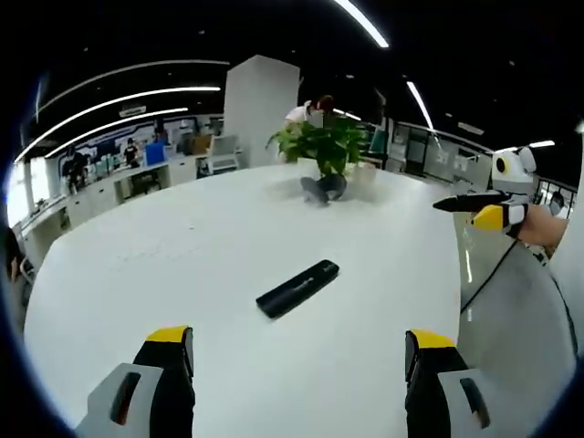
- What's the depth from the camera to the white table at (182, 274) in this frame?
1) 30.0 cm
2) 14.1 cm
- 1) 30.0 cm
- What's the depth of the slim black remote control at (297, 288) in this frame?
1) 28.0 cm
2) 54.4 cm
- 1) 28.0 cm
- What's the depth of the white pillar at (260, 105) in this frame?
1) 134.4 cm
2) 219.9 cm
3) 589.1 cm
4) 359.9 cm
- 2) 219.9 cm
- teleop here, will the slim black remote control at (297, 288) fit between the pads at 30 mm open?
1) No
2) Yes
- 1) No
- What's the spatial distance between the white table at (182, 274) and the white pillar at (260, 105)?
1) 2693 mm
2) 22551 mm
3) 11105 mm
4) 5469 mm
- 1) 2693 mm
